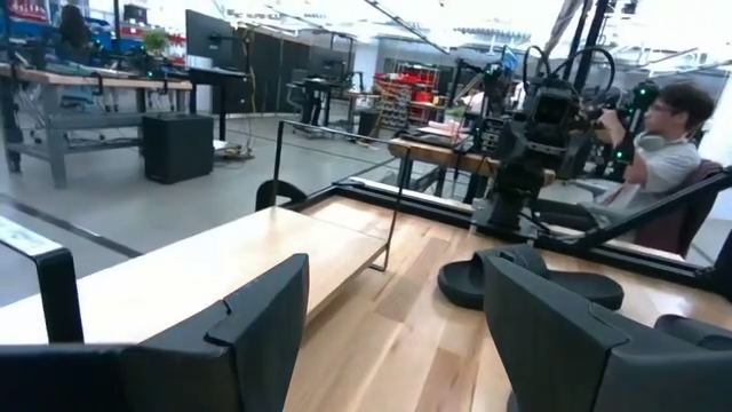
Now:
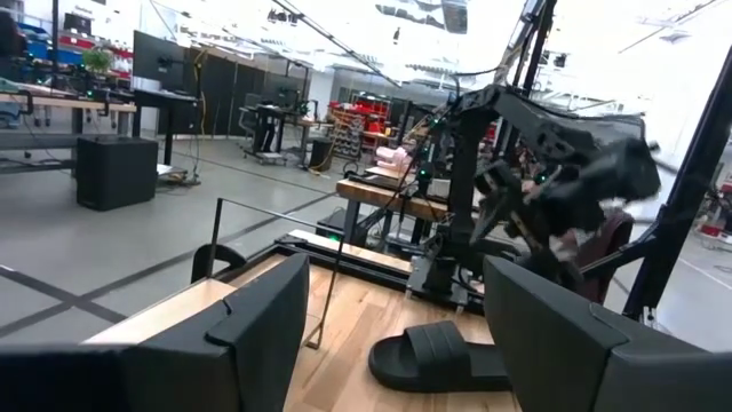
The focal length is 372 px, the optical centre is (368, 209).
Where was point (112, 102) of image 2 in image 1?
[170, 80]
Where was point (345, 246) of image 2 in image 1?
[405, 190]
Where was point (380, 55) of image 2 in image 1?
[425, 20]
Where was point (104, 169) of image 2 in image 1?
[167, 144]
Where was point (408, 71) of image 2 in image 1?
[456, 35]
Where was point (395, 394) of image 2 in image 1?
[468, 312]
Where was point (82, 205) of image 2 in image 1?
[150, 179]
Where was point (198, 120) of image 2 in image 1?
[248, 96]
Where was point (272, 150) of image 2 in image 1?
[320, 124]
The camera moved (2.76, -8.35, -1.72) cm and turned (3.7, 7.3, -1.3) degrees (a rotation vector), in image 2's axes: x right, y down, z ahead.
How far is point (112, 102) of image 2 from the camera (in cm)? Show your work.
Match in image 1: (170, 80)
Lens distortion: small
With the camera's turn undone = (170, 80) rotated by (-3.7, -7.3, 1.3) degrees = (113, 92)
Disparity in y = 92 - 102 = -10 px
Pixels from centre = 92 - 209 = -117 px
Depth = (focal length * move down - pixels from centre * move ahead) / disparity = (372 * (-8.35) - (-117) * (-1.72)) / (-10) = (-3106.2 - 201.24) / (-10) = -3307.44 / (-10) = 330.7 cm
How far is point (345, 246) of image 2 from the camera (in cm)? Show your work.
Match in image 1: (405, 190)
Lens distortion: small
With the camera's turn undone = (405, 190) rotated by (-3.7, -7.3, 1.3) degrees = (358, 214)
Disparity in y = 214 - 246 = -32 px
Pixels from centre = 214 - 209 = 5 px
Depth = (focal length * move down - pixels from centre * move ahead) / disparity = (372 * (-8.35) - 5 * (-1.72)) / (-32) = (-3106.2 - (-8.6)) / (-32) = -3097.6 / (-32) = 96.8 cm
